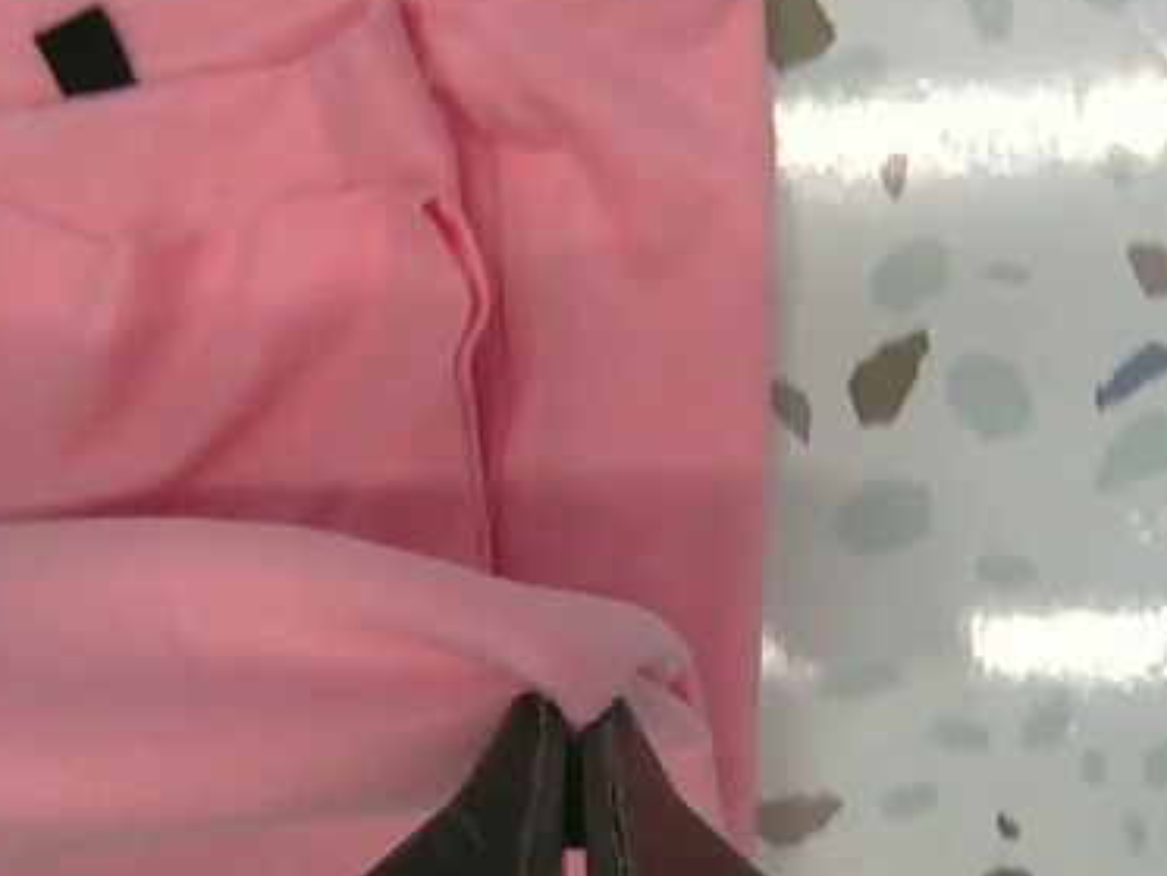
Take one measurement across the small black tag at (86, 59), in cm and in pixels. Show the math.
Actual span ≈ 1.6 cm
Edge pixels: (66, 19), (101, 89)
Apparent span = √((101 - 66)² + (89 - 19)²) = 78 px
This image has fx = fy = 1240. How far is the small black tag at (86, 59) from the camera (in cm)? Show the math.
Distance from the camera = focal length × actual span / apparent span = 1240 × 1.6 / 78 = 25.4 cm
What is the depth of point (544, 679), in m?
0.155
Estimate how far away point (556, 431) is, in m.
0.252
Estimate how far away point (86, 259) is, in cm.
25.6
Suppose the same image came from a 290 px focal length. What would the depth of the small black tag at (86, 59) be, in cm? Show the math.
Distance from the camera = focal length × actual span / apparent span = 290 × 1.6 / 78 = 5.9 cm
